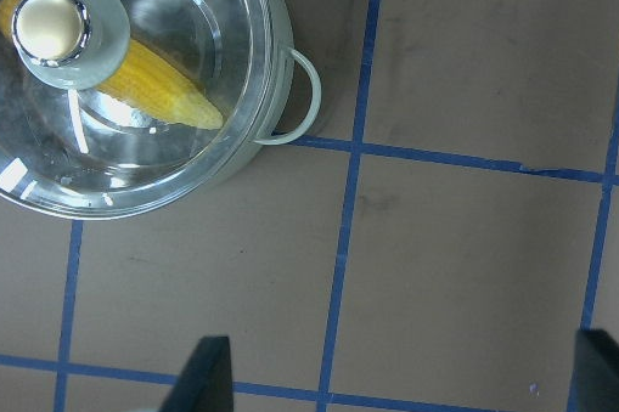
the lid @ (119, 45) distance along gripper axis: 19 cm
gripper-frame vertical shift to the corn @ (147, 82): Up by 7 cm
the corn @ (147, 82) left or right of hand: Left
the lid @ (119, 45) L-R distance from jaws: Left by 16 cm
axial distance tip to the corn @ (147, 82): 26 cm
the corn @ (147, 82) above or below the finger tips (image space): Above
